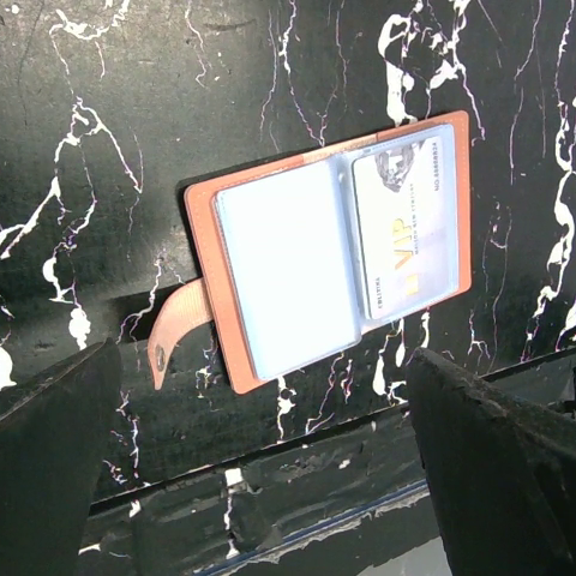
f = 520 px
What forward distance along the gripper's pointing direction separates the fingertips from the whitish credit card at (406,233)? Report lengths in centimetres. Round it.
11 centimetres ahead.
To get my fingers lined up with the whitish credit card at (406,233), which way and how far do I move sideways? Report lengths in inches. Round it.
3 inches right, roughly.
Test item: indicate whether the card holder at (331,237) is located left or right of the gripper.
Right, judging by the image.
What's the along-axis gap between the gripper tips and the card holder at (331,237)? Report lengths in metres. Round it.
Looks like 0.10 metres.
